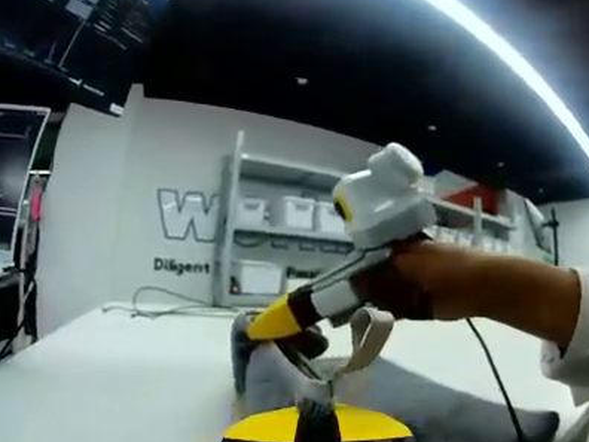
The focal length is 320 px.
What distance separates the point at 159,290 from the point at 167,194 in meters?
0.891

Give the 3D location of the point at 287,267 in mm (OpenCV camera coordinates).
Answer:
(-69, 461, 3160)

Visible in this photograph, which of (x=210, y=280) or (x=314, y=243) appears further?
(x=314, y=243)

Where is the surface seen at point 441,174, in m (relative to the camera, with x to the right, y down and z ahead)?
(2.111, -0.728, 4.245)

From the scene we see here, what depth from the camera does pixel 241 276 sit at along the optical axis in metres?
2.583

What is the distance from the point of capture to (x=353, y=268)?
238 millimetres

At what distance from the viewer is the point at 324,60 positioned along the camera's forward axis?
2.538 meters

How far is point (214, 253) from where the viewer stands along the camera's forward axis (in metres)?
2.898

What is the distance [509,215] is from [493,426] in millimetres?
5238

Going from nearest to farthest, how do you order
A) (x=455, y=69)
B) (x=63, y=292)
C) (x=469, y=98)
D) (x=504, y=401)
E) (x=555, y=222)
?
1. (x=504, y=401)
2. (x=555, y=222)
3. (x=63, y=292)
4. (x=455, y=69)
5. (x=469, y=98)

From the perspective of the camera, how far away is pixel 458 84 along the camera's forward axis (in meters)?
2.563

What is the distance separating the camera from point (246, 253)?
3015 mm

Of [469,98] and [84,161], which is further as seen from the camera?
[469,98]

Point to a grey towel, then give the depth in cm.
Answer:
[429, 411], 25.4 cm

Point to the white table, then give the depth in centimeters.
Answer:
[87, 433], 17.6 centimeters

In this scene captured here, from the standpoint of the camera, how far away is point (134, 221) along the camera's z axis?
103.81 inches

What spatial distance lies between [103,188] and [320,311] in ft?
9.071

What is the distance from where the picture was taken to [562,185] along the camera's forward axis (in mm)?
3966

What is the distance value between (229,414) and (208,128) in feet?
10.278
